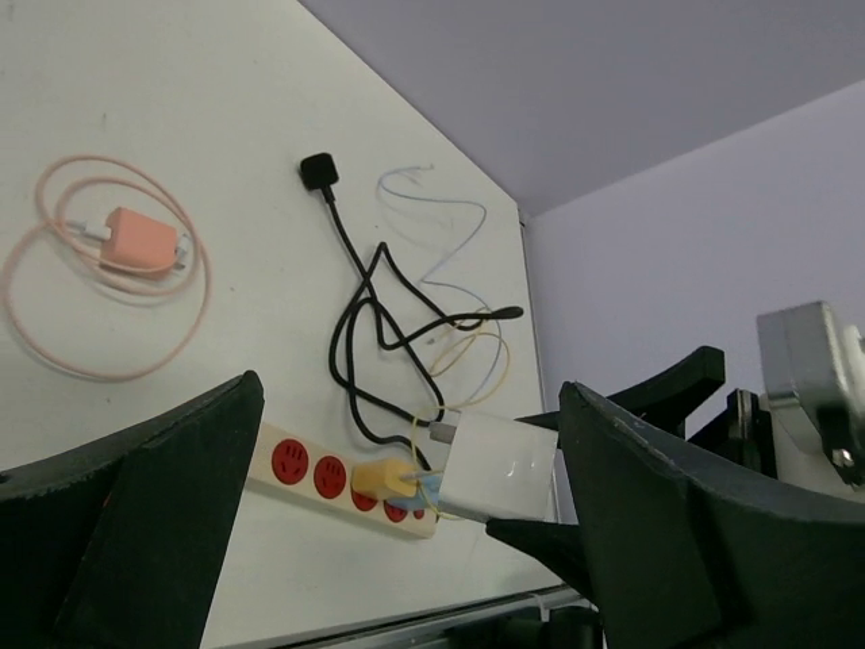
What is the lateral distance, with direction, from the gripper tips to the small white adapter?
4.0 cm to the right
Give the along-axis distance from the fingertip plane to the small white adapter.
Roughly 3.6 cm
